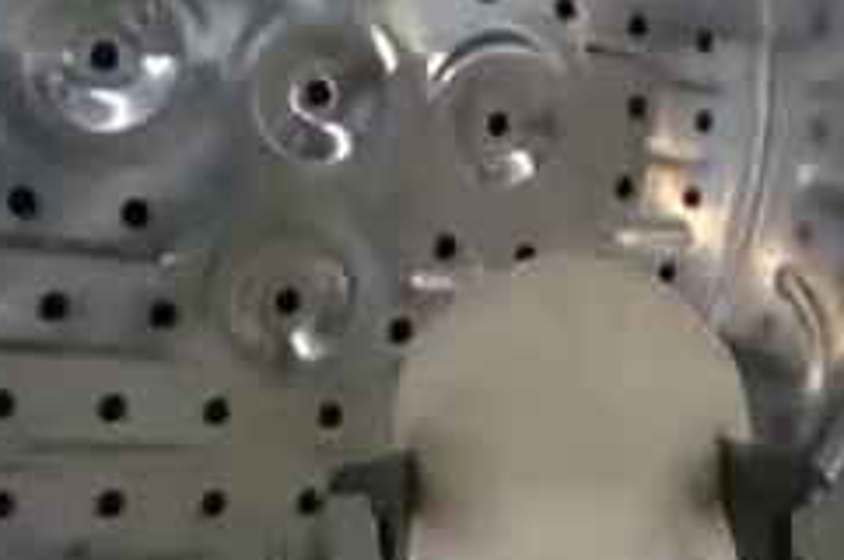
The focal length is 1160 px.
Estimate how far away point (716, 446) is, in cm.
23.5
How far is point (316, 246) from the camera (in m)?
0.283
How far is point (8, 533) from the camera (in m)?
0.255
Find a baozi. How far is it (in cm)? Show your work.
Location: (562, 425)
Opposite edges: (393, 416), (747, 416)
Size in the image = 747 - 393 = 354 px
True size ~ 7.3 cm
Depth = focal length * true size / size in the image = 1160 * 7.3 / 354 = 23.9 cm
